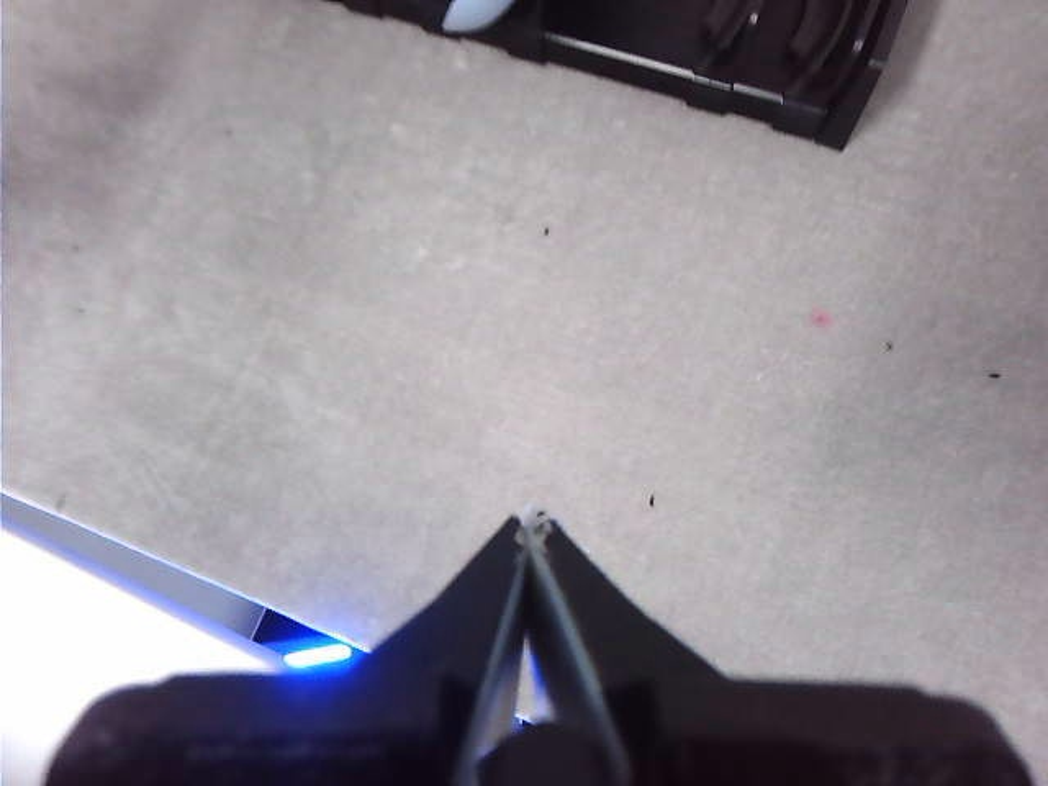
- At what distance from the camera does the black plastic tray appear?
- ~15.5 inches.
